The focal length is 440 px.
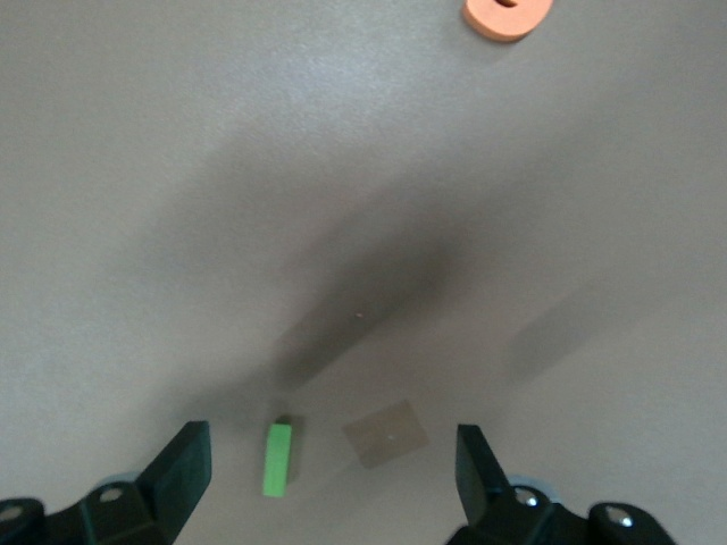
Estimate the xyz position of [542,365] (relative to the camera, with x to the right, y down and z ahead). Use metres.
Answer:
(0.070, 0.036, 0.175)

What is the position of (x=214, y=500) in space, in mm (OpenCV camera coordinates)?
(-66, 98, 188)

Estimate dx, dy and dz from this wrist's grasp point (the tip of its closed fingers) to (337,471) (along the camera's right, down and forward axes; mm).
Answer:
(-1, 24, 22)

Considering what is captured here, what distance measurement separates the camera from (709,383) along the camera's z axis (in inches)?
7.02

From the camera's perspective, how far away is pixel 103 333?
16.8cm

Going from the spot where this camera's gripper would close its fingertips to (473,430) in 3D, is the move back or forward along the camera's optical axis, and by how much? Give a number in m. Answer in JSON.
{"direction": "back", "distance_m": 0.024}

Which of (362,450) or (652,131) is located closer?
(652,131)

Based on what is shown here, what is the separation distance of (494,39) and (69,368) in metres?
0.198

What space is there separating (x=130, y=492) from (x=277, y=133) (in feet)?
0.377

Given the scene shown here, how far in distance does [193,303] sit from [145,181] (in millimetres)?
47

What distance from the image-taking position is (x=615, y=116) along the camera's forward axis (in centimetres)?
15.2

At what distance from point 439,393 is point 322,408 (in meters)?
0.048

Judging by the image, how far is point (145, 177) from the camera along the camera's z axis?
0.506ft

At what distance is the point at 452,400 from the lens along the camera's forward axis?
178 millimetres

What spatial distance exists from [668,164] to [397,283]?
4.19 inches

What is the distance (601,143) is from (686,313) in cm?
7.7

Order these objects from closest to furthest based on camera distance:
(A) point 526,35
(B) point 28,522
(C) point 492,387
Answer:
(B) point 28,522
(A) point 526,35
(C) point 492,387

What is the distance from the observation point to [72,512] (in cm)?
10.5

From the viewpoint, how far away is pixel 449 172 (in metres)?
0.156

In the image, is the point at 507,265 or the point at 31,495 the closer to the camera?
the point at 507,265

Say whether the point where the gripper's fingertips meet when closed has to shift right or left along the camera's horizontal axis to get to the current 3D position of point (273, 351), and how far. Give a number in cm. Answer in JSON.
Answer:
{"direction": "left", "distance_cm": 2.6}

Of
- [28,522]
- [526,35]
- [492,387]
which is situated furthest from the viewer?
[492,387]

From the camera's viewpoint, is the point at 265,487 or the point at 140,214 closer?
the point at 140,214

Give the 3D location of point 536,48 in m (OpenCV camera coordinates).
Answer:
(0.057, -0.076, 0.146)

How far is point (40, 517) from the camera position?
0.333 feet

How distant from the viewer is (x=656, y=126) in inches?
6.02

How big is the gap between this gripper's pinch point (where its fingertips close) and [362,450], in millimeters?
26
